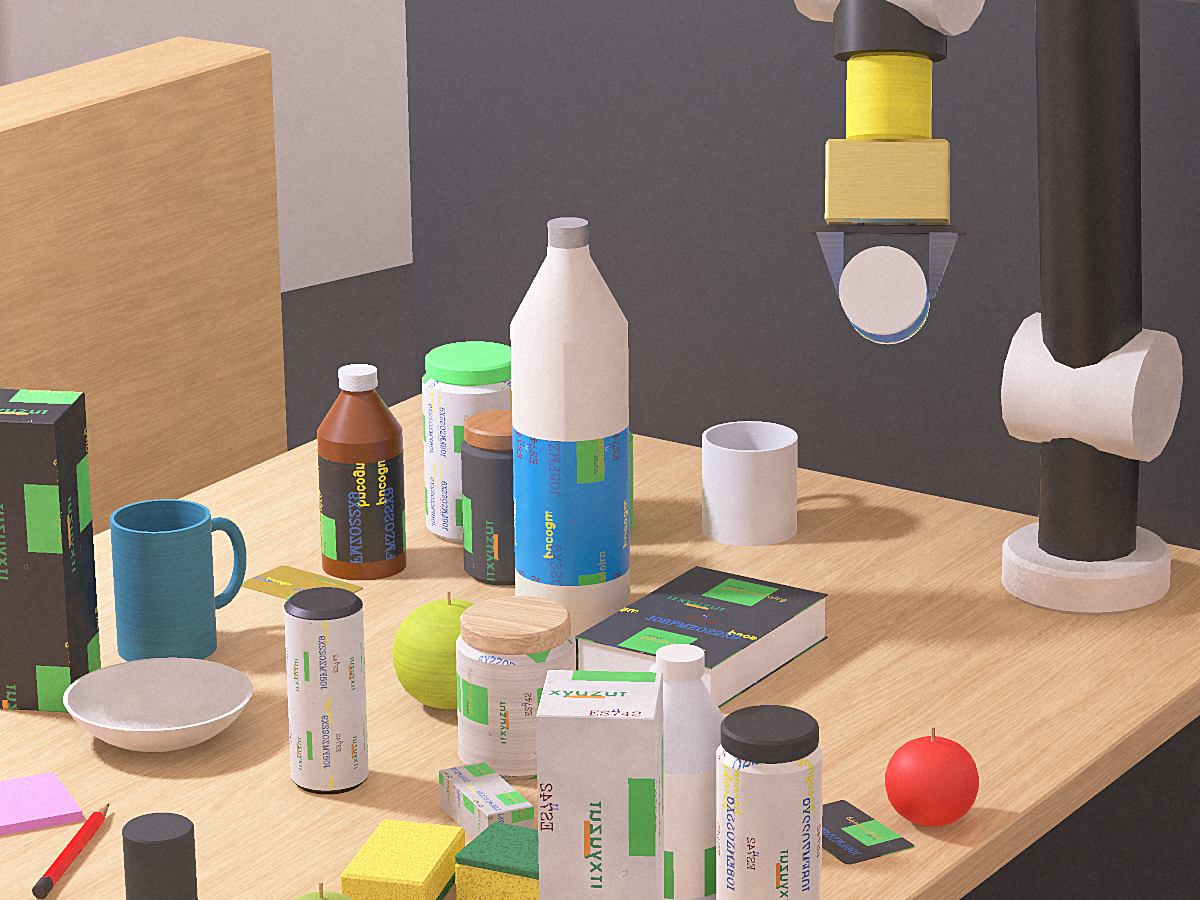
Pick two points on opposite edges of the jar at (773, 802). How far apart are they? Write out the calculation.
Actual size ≈ 6.4 cm
Opposite edges: (716, 802), (821, 802)
Size in the image = 821 - 716 = 105 px
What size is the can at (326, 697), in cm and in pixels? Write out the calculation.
Actual size ≈ 14.0 cm
Opposite edges: (322, 587), (331, 793)
Size in the image = √((331 - 322)² + (793 - 587)²) = 206 px
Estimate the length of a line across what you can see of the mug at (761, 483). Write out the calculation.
Actual size ≈ 7.6 cm
Opposite edges: (702, 483), (796, 483)
Size in the image = 796 - 702 = 94 px
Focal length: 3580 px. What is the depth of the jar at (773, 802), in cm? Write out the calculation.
Distance from the camera = focal length × actual size / size in the image = 3580 × 6.4 / 105 = 218.2 cm
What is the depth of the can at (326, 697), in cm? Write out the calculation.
Distance from the camera = focal length × actual size / size in the image = 3580 × 14.0 / 206 = 243.3 cm
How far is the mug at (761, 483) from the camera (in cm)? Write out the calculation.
Distance from the camera = focal length × actual size / size in the image = 3580 × 7.6 / 94 = 289.4 cm
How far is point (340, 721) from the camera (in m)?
2.416
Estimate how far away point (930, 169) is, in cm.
237.4
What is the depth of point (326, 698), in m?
2.408
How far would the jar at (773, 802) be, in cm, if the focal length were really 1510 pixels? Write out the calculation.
Distance from the camera = focal length × actual size / size in the image = 1510 × 6.4 / 105 = 92.0 cm
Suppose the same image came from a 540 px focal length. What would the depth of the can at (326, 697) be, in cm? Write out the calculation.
Distance from the camera = focal length × actual size / size in the image = 540 × 14.0 / 206 = 36.7 cm
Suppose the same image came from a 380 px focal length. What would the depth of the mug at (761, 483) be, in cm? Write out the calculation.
Distance from the camera = focal length × actual size / size in the image = 380 × 7.6 / 94 = 30.7 cm
